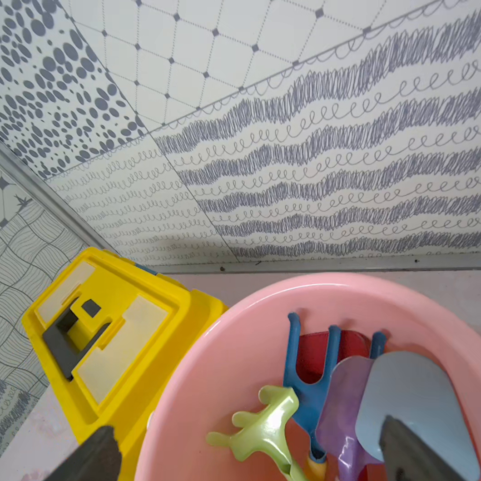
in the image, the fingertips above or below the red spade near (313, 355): Below
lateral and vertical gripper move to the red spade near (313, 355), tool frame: Right by 54 millimetres / down by 85 millimetres
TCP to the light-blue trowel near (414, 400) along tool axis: 70 millimetres
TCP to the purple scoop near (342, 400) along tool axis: 88 millimetres
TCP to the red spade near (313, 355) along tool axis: 131 millimetres
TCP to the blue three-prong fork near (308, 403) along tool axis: 110 millimetres
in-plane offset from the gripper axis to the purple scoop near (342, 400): Right by 65 millimetres / down by 83 millimetres
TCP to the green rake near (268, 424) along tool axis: 98 millimetres
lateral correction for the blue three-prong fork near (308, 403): Right
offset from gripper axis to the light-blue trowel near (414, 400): Right by 101 millimetres / down by 63 millimetres
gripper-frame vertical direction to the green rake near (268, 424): Down
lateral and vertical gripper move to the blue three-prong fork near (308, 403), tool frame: Right by 48 millimetres / down by 112 millimetres
